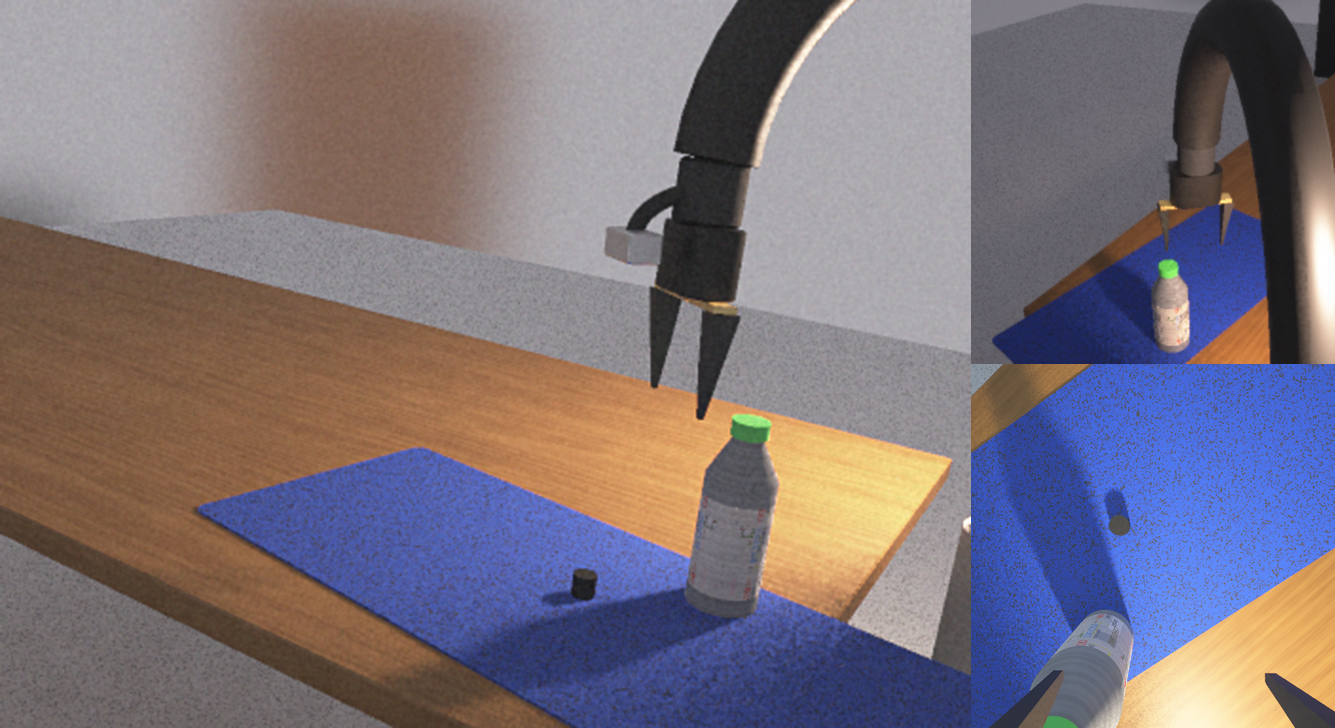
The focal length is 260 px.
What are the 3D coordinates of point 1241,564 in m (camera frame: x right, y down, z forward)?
(0.086, 0.018, 0.264)

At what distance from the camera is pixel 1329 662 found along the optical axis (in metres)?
0.269

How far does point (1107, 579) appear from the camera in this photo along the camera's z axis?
263 millimetres

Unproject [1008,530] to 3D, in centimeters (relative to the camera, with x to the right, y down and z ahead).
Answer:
(-14.9, -1.6, 26.1)

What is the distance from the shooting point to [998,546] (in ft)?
0.855

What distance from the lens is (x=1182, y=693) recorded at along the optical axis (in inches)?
10.56

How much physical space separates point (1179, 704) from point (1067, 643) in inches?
6.03

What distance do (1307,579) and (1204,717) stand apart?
0.567ft

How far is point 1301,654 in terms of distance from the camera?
0.269 metres

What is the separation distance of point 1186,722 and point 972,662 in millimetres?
231

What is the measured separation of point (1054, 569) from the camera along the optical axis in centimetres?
26.2

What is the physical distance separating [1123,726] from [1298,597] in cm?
22.0

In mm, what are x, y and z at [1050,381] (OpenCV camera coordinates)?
(-105, -167, 261)

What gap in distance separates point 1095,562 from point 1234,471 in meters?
0.165

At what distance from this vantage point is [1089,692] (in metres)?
0.140

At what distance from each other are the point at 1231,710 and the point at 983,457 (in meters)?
0.360

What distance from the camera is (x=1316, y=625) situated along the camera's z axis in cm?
26.8

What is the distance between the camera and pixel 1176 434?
0.855ft
